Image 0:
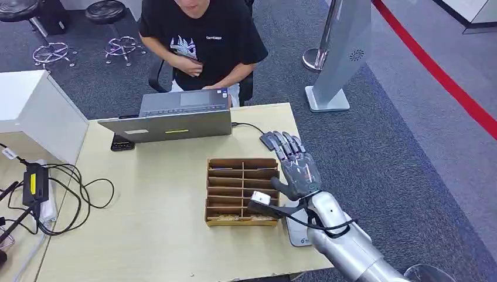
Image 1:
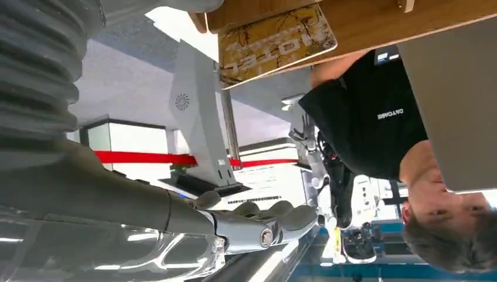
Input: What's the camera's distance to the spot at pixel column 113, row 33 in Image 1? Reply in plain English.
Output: About 1544 millimetres.
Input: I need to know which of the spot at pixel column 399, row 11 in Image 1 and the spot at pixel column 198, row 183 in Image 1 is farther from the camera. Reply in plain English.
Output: I think the spot at pixel column 198, row 183 in Image 1.
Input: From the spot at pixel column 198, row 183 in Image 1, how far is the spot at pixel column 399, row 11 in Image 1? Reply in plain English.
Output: Around 1187 millimetres, point to point.
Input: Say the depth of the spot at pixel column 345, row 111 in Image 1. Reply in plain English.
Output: Close to 712 millimetres.
